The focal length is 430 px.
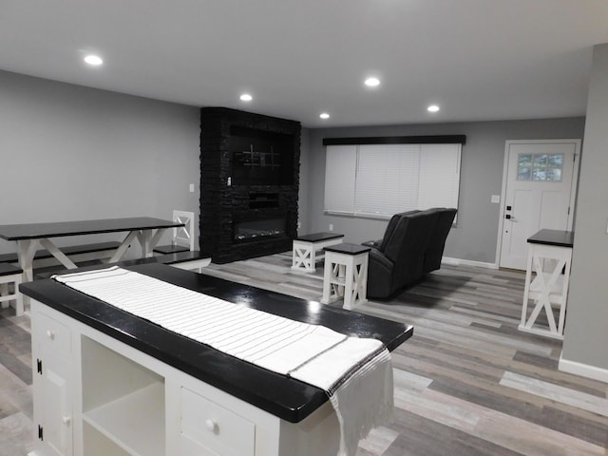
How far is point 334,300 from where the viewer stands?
15.2 feet

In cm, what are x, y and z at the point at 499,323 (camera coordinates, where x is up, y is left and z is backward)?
(-91, -186, -414)

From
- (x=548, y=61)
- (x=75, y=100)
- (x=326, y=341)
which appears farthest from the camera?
(x=75, y=100)

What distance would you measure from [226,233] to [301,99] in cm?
221

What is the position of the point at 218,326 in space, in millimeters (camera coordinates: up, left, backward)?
(-329, 287, -1448)

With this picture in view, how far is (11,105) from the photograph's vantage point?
440 cm

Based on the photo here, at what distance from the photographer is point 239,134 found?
6875 millimetres

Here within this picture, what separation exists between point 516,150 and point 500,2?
4.64 m

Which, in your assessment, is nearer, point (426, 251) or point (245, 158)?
point (426, 251)

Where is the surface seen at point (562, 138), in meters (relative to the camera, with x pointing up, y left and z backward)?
(1.25, -3.60, -6.03)

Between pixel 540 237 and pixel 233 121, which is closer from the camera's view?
pixel 540 237

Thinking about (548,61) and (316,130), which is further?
(316,130)

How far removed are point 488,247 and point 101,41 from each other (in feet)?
19.1

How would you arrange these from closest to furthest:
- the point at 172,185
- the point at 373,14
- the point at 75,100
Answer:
the point at 373,14
the point at 75,100
the point at 172,185

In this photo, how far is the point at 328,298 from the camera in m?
4.59

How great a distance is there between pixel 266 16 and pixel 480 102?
3388 millimetres

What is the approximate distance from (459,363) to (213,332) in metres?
2.42

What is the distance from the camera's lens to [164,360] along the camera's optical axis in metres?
1.24

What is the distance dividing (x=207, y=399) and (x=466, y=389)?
2.22 meters

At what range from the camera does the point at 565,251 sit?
11.9 feet

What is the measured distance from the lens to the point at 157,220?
5172 mm

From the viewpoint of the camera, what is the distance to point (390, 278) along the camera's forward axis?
4586 millimetres

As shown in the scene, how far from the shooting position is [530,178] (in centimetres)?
634
